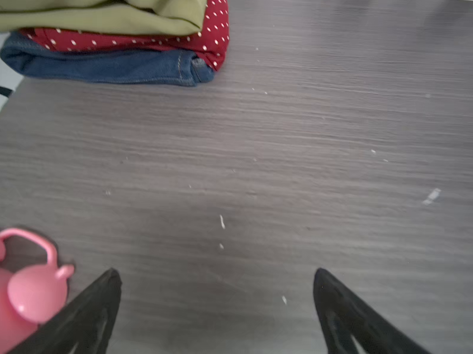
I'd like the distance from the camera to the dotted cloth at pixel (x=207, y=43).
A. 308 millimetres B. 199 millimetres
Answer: B.
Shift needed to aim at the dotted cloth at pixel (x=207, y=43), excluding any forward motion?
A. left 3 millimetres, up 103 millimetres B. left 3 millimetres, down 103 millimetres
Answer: A.
